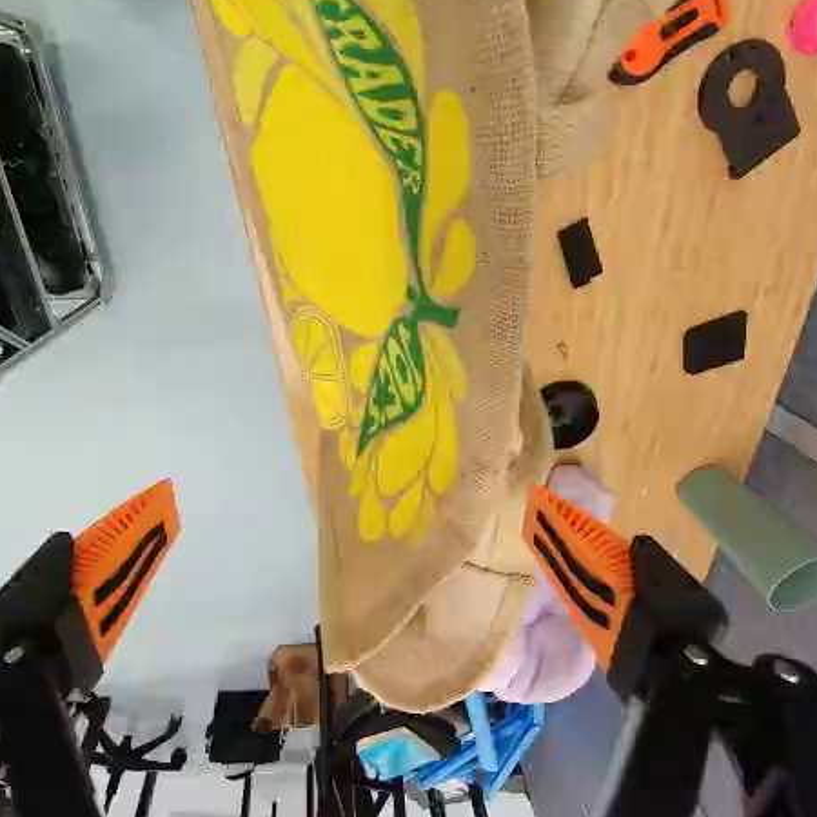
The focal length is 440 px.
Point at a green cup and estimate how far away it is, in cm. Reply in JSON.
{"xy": [785, 563], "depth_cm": 44.8}
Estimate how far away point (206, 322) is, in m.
1.151
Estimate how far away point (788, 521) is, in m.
0.484
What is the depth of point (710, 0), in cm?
33.1
